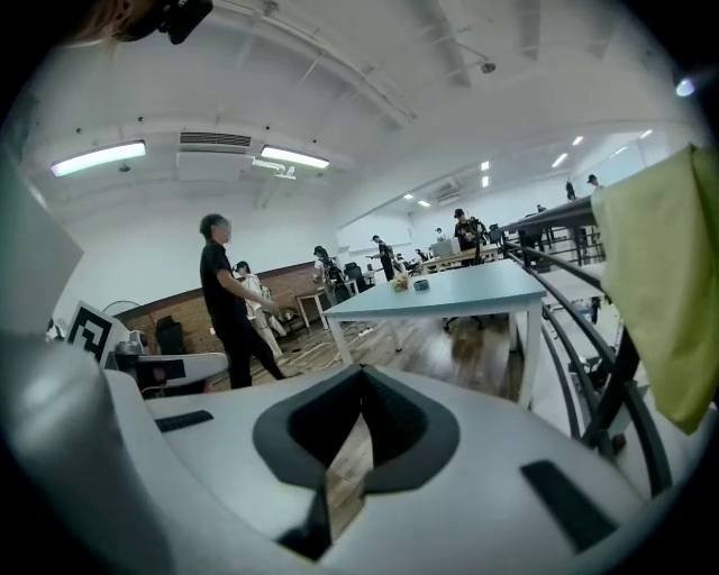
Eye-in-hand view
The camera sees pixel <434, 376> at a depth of 1197 mm.
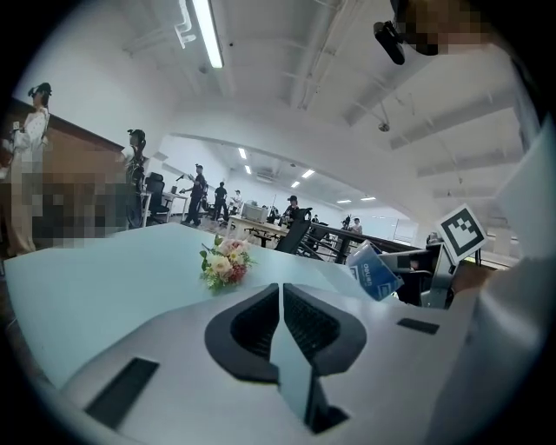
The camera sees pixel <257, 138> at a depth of 2387 mm.
